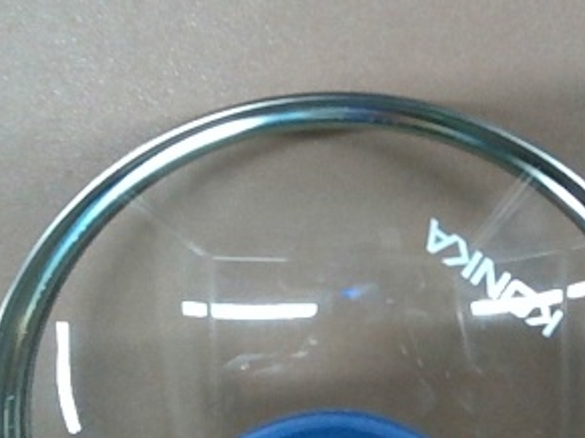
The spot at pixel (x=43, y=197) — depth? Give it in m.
0.214
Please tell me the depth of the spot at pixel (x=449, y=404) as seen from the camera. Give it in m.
0.197
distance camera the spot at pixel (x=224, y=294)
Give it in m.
0.202
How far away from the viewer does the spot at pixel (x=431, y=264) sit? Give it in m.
0.194
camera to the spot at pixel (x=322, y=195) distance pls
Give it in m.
0.195
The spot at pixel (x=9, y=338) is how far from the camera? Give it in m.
0.190
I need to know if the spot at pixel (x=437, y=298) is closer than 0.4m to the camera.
Yes.
